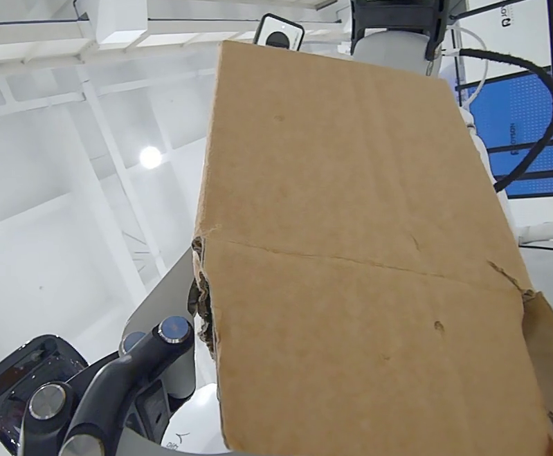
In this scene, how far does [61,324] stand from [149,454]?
137.09 inches

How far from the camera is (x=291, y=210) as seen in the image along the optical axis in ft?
0.30

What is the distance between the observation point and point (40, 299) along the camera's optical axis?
265.4cm

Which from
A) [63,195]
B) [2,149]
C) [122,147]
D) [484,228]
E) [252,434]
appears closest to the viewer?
[252,434]

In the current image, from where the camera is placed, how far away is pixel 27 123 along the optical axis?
256.4 cm

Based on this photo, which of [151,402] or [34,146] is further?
[34,146]

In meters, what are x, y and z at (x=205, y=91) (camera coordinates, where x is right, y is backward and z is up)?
(-0.930, -4.089, 1.707)

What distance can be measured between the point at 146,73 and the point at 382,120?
3998mm

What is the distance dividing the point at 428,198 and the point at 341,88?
0.05 m

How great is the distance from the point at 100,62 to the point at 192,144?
1.32 meters

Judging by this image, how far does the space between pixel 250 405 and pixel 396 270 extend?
49mm

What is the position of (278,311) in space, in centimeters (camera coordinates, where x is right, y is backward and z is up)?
(0.0, -7.7, -1.9)

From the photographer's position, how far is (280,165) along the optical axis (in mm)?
96

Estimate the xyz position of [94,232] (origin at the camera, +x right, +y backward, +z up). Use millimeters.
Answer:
(-1792, -2997, -47)

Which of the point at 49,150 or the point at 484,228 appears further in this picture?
the point at 49,150

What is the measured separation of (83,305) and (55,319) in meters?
0.27

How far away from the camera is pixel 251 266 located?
0.263 feet

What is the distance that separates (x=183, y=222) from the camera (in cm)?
380.7

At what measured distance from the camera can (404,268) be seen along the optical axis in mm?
89

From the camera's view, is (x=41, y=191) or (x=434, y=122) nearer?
(x=434, y=122)

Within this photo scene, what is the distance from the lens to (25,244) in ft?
8.39

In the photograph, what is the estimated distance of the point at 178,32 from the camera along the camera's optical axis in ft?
10.45

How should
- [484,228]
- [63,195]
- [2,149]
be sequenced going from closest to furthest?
[484,228] → [2,149] → [63,195]
